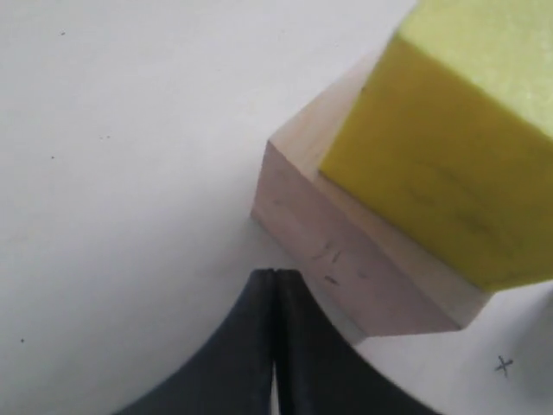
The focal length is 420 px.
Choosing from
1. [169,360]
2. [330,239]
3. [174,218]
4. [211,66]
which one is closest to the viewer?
[330,239]

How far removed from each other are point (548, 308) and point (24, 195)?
0.813 ft

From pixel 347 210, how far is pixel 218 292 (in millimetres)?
88

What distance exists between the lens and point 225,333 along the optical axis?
0.082m

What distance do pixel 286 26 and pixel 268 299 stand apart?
0.189 m

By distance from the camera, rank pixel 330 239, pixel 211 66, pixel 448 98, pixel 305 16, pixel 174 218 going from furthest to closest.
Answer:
pixel 305 16 > pixel 211 66 > pixel 174 218 > pixel 330 239 > pixel 448 98

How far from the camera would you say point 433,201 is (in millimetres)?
101

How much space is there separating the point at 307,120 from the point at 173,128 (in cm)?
10.0

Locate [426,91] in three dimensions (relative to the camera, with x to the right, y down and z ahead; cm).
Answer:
(2.8, -1.8, 7.8)

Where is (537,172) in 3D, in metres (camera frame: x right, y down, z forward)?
(0.046, -0.003, 0.076)

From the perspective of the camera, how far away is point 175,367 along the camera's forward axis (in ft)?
0.573

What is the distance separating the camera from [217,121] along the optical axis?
217mm

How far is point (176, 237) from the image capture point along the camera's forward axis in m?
0.194

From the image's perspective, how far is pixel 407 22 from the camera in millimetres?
74

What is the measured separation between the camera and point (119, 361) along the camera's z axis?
6.80 inches

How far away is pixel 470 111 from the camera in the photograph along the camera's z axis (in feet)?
0.246

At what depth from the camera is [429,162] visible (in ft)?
0.301

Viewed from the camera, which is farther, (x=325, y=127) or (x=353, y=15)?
(x=353, y=15)

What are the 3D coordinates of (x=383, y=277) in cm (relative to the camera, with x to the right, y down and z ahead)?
(3.4, 2.8, 13.3)

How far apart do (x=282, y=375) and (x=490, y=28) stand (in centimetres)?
7.9

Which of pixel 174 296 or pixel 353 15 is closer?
pixel 174 296

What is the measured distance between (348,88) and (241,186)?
0.084 m

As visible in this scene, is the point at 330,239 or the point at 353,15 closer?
the point at 330,239
